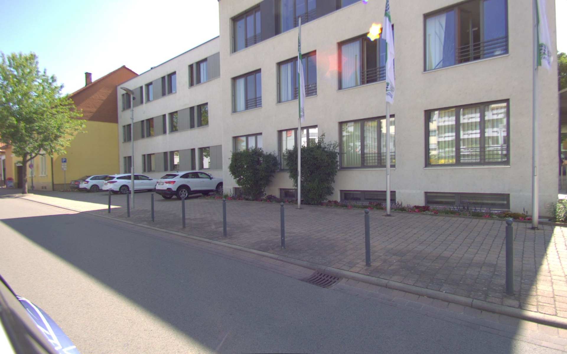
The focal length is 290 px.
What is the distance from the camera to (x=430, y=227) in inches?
282

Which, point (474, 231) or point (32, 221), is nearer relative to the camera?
point (474, 231)

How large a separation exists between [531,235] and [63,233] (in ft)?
37.0

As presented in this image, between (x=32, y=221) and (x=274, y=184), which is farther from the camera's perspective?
(x=274, y=184)

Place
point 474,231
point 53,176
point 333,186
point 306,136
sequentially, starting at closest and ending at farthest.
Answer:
point 474,231 < point 333,186 < point 306,136 < point 53,176

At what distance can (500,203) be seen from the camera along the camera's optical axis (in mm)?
9137

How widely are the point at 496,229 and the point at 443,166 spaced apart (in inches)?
143

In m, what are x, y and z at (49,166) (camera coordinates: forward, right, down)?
(28.87, -22.51, -0.90)

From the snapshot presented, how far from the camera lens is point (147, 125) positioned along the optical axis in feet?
93.7

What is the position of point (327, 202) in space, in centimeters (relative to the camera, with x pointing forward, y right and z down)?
(1274, 207, 113)

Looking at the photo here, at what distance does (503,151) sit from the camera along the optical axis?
9122 mm

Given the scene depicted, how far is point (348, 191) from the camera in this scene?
1226 centimetres

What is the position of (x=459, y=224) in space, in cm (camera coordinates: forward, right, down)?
(740, 454, 119)

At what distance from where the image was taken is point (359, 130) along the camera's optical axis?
12.2 m

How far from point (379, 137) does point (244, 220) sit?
242 inches

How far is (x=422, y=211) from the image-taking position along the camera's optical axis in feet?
30.5

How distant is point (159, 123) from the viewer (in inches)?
1051

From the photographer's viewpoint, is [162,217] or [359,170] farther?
[359,170]

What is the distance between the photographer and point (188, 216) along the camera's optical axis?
33.2 ft

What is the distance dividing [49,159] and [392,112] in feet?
105

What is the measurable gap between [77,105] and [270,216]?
2923cm

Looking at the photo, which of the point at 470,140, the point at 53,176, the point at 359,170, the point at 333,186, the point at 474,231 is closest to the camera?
the point at 474,231

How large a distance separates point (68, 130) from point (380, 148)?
30.5m
